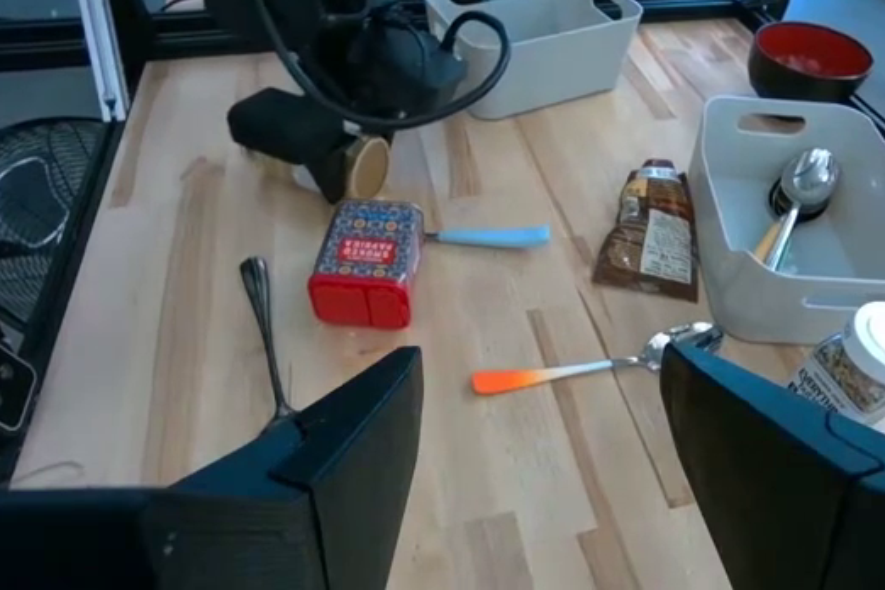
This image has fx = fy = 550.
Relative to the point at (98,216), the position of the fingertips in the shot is lower.
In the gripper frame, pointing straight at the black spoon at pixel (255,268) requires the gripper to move down.
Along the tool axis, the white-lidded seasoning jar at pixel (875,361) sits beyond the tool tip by 138 mm.
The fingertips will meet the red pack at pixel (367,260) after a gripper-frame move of 102 mm to the left, 61 mm down and 253 mm forward.
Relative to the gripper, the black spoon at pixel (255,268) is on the left.
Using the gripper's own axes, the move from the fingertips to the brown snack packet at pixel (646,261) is 102 mm to the right, 83 mm down and 316 mm forward.
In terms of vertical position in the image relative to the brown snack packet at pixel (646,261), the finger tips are further down.
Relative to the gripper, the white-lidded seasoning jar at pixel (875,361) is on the right.
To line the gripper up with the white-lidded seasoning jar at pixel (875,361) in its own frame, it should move 169 mm to the right and 74 mm down.
